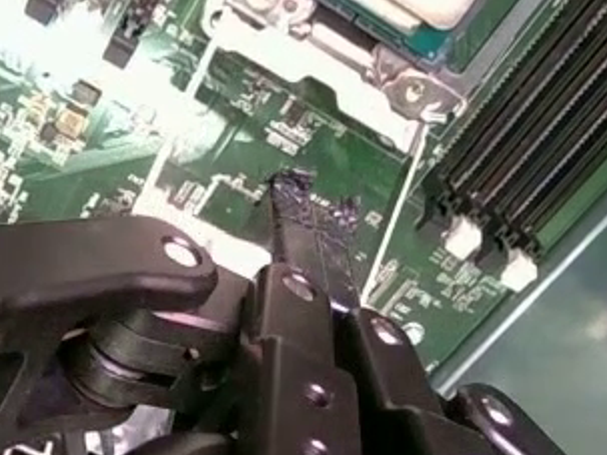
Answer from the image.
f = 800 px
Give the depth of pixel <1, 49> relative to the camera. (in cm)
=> 21
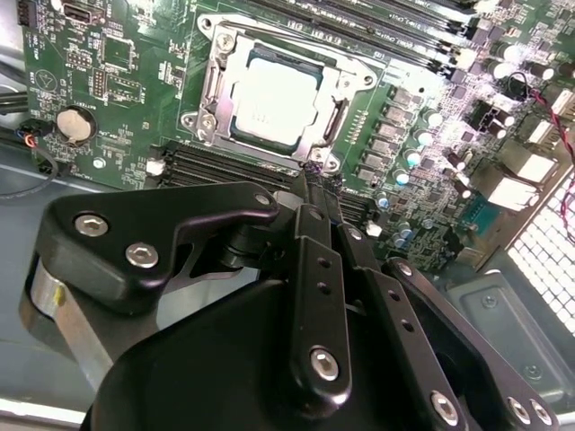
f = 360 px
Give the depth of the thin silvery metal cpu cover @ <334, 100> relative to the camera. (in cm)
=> 21
